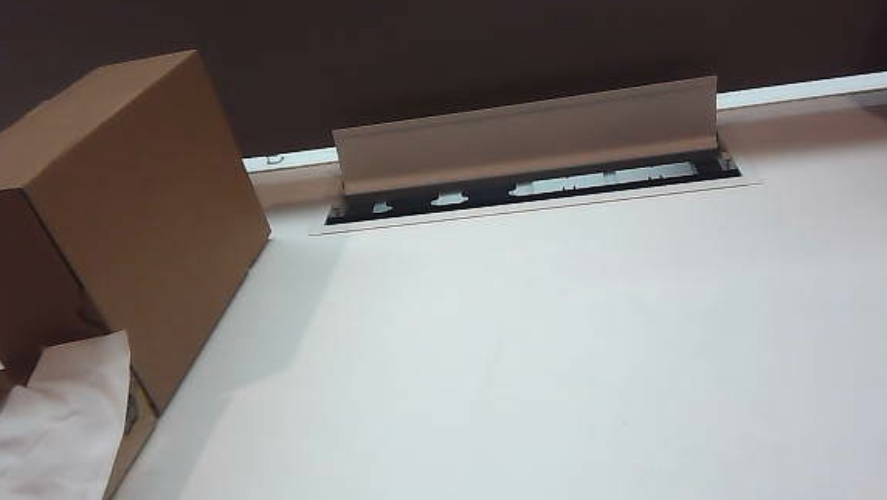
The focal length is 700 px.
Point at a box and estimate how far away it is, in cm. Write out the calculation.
Pixel: (107, 215)
Endpoints: (31, 112), (197, 353)
Apparent size = √((197 - 31)² + (353 - 112)²) = 293 px
Real size ≈ 20.0 cm
Depth = focal length · real size / apparent size = 700 · 20.0 / 293 = 47.8 cm
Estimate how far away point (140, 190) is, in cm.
47.2
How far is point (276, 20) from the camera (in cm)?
68.6
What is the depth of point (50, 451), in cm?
38.0
